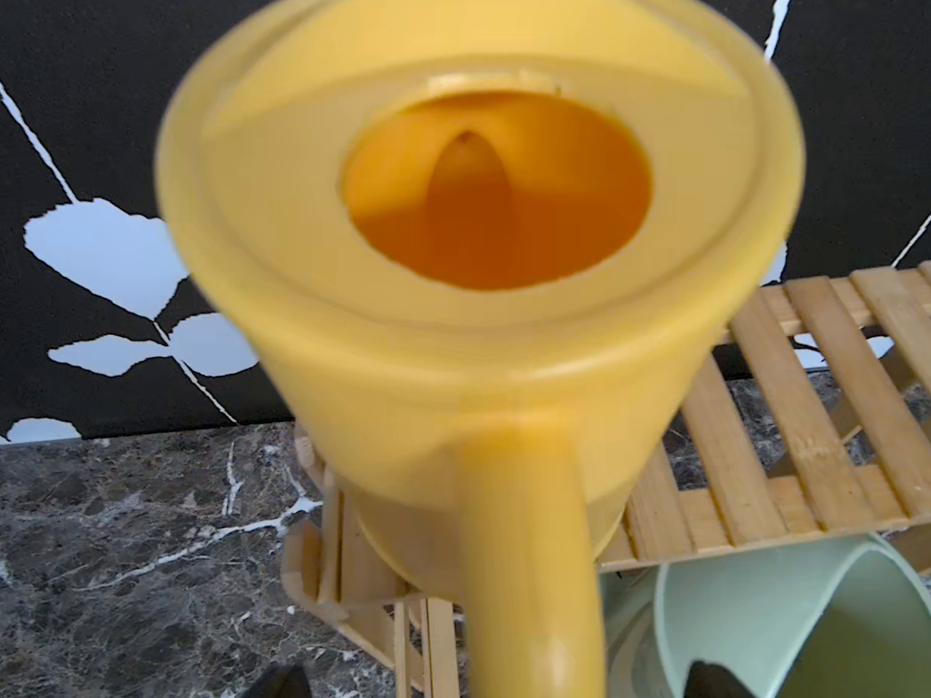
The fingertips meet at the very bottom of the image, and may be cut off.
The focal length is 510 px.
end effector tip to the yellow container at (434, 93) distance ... 97 millimetres
